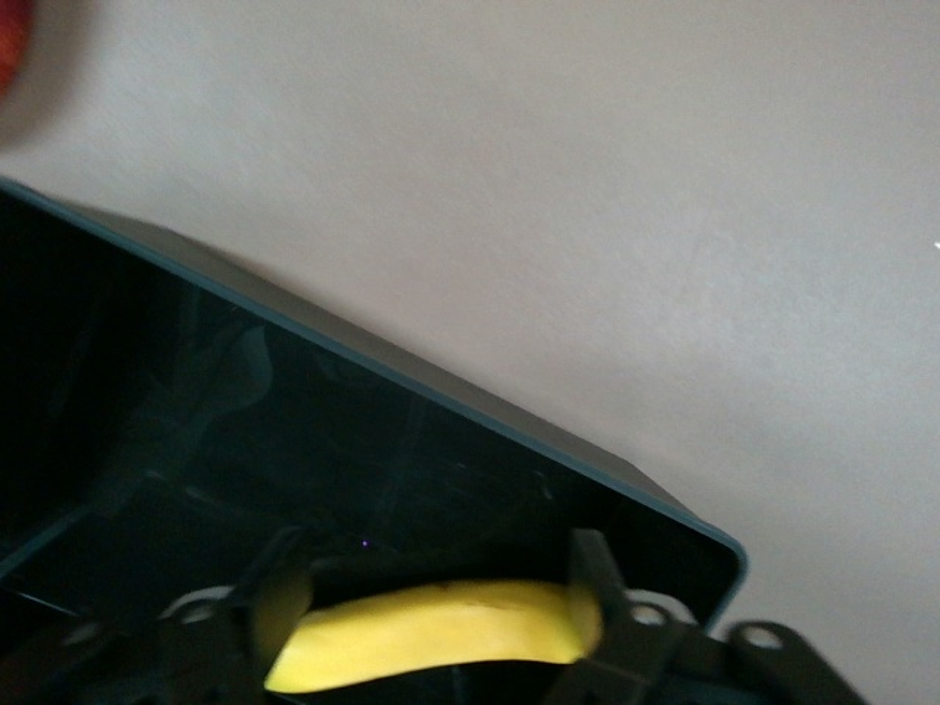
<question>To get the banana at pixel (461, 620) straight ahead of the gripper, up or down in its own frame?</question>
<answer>down</answer>
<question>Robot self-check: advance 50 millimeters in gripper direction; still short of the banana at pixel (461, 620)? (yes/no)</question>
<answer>yes</answer>
